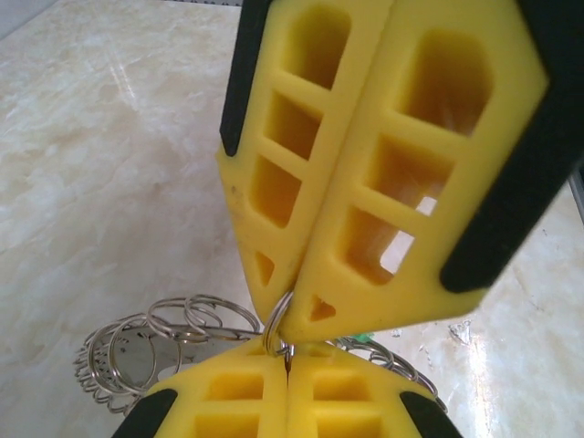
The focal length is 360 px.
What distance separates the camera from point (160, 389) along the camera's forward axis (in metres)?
0.064

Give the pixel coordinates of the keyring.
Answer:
(112, 351)

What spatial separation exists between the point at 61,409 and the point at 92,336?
43mm

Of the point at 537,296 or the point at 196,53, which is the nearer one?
the point at 537,296

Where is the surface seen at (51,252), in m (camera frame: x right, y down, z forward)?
(-0.186, 0.024, 0.282)

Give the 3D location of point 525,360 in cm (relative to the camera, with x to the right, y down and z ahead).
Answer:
(15.1, 8.8, 22.5)

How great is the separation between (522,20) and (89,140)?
401 mm

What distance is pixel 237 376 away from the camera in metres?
0.071

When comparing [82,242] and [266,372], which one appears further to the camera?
[82,242]

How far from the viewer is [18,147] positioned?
36.0 cm

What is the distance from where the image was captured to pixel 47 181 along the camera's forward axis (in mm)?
330

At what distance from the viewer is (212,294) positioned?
25.8 cm

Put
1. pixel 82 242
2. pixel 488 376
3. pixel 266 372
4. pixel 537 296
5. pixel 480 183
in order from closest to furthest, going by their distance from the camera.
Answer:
pixel 480 183 → pixel 266 372 → pixel 488 376 → pixel 537 296 → pixel 82 242

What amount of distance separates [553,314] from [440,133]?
0.268m

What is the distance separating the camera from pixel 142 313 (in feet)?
0.807

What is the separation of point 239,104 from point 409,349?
0.702ft

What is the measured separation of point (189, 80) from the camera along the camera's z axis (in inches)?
16.83

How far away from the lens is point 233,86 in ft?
0.216
